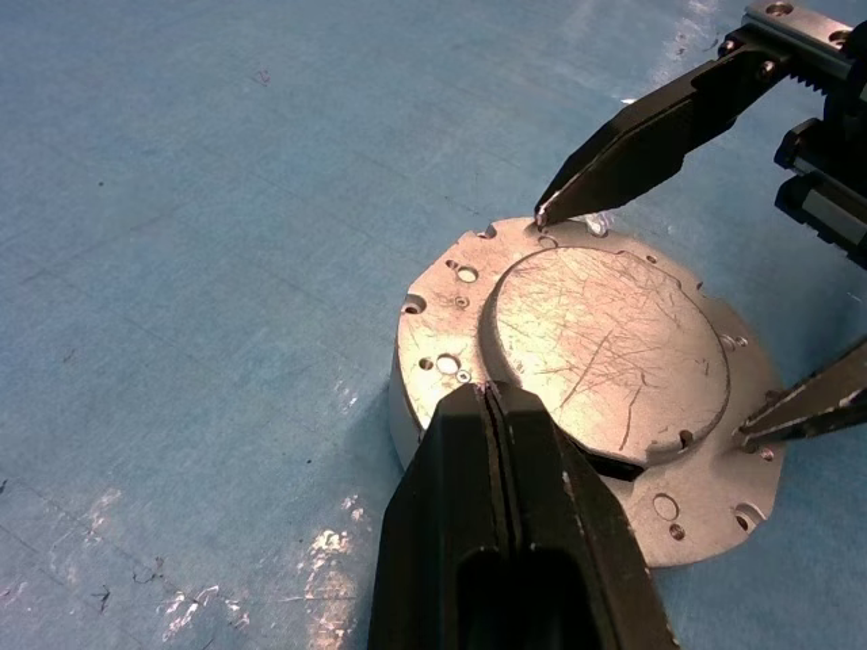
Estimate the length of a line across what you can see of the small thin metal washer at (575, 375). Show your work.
True size ≈ 9.4 cm
Edges: (405, 305), (780, 459)
Apparent size = √((780 - 405)² + (459 - 305)²) = 405 px
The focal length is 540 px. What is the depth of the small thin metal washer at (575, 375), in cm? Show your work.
Distance from the camera = focal length · true size / apparent size = 540 · 9.4 / 405 = 12.5 cm
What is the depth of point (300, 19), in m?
0.253
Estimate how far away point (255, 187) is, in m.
0.190
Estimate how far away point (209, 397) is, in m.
0.146
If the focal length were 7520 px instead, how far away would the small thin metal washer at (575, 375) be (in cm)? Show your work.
Distance from the camera = focal length · true size / apparent size = 7520 · 9.4 / 405 = 174.5 cm
